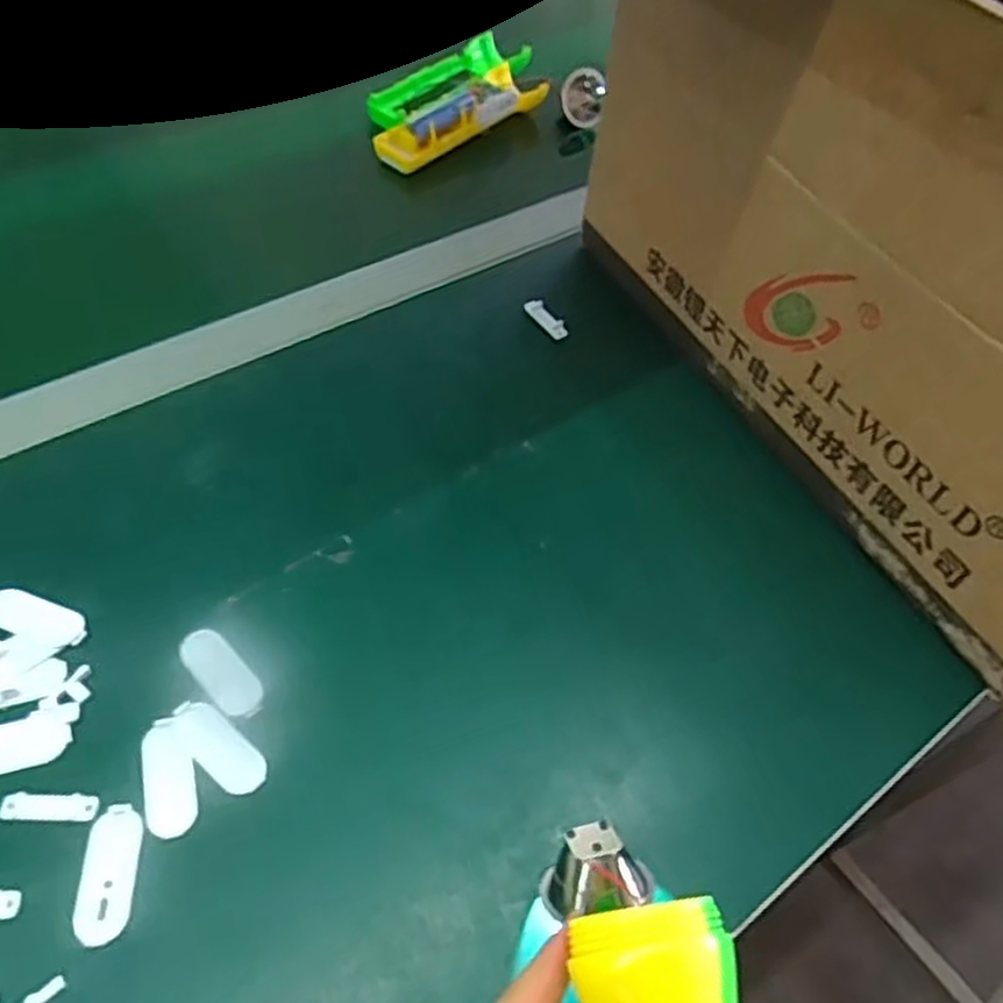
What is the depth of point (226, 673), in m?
0.363
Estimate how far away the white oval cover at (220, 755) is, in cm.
35.1
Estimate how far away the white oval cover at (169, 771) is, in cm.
34.3
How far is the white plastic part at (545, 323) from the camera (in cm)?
53.1
